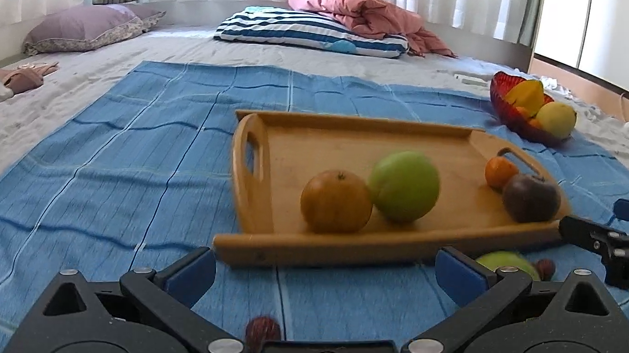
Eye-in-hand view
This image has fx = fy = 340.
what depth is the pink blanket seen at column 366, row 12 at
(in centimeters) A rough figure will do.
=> The depth is 114 centimeters.
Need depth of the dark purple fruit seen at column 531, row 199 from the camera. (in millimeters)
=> Around 288 millimeters.
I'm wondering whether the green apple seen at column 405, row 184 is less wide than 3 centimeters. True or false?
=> false
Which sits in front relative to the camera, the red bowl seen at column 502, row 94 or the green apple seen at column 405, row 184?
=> The nearer one is the green apple.
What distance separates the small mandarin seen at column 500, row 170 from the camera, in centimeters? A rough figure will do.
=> It's 35 centimeters away.
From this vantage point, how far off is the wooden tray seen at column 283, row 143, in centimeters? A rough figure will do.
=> Close to 39 centimeters.
